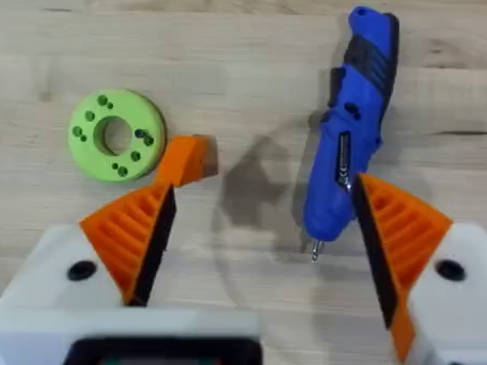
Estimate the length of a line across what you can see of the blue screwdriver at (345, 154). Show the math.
Real span: about 19.9 cm
Opposite edges: (327, 242), (376, 12)
Span in the image = sqrt((376 - 327)^2 + (242 - 12)^2) = 235 px
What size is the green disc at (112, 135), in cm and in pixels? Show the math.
Real span: about 9.1 cm
Opposite edges: (68, 135), (165, 135)
Span in the image = 165 - 68 = 97 px
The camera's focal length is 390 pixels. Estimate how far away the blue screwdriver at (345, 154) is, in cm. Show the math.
Depth = focal length * real span / span in the image = 390 * 19.9 / 235 = 33.0 cm
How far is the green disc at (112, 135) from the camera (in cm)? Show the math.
Depth = focal length * real span / span in the image = 390 * 9.1 / 97 = 36.6 cm
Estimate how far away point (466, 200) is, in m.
0.362
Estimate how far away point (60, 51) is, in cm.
38.6
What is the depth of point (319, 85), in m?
0.368
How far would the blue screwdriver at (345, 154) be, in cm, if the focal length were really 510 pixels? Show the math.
Depth = focal length * real span / span in the image = 510 * 19.9 / 235 = 43.2 cm
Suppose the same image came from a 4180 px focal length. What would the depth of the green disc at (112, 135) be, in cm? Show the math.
Depth = focal length * real span / span in the image = 4180 * 9.1 / 97 = 392.1 cm
